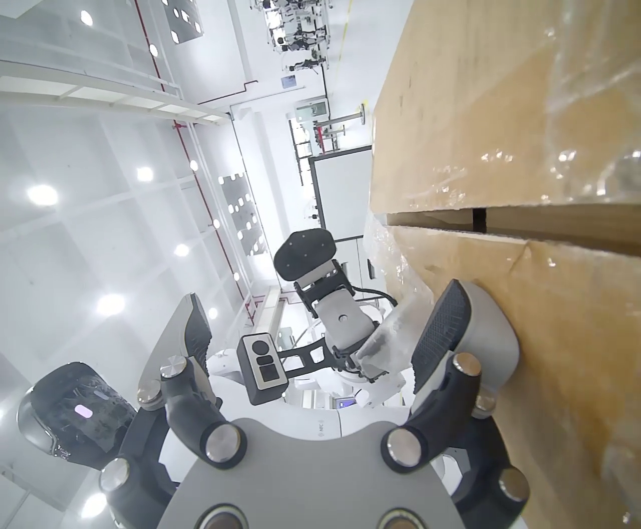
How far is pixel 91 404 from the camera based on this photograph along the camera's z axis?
51.9 cm

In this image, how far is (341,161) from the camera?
94.6cm

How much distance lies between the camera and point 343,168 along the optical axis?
960 millimetres

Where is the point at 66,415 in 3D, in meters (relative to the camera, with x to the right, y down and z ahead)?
(-0.526, 0.298, 0.481)

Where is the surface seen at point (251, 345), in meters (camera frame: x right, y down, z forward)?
(-0.069, 0.079, 0.260)

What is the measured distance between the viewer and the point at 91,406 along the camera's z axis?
0.52m

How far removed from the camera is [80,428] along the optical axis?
484mm

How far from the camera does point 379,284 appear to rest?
4.007 feet

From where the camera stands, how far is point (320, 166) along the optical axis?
0.95 metres

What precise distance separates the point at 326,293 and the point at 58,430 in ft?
2.16

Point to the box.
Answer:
(501, 124)

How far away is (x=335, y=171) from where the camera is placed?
3.160 ft
